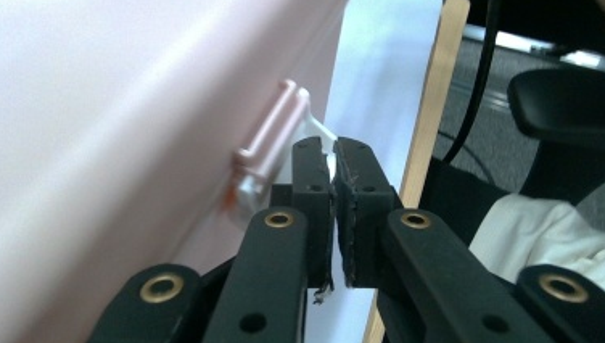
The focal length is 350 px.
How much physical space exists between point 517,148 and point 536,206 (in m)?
0.867

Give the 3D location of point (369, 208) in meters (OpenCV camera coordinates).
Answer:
(0.016, 0.009, 0.082)

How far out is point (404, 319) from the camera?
67mm

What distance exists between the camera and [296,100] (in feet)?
0.341

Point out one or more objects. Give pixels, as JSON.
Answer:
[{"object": "box wall", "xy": [126, 100]}, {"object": "latch", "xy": [319, 129]}]

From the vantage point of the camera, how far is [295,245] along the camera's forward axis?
2.60 inches

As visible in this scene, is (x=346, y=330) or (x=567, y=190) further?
(x=567, y=190)

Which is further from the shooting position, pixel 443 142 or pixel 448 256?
pixel 443 142

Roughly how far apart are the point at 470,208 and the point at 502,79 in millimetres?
1137

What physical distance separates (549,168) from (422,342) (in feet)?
1.426

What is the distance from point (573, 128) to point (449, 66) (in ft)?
0.417

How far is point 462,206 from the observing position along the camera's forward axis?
13.75 inches

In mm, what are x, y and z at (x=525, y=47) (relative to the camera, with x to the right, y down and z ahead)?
(833, -464, 1290)

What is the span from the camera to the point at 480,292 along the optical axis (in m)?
0.052

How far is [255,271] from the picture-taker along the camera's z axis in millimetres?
59

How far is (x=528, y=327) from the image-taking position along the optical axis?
0.046 m

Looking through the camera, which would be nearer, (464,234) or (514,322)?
(514,322)

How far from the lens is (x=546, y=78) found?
352 millimetres
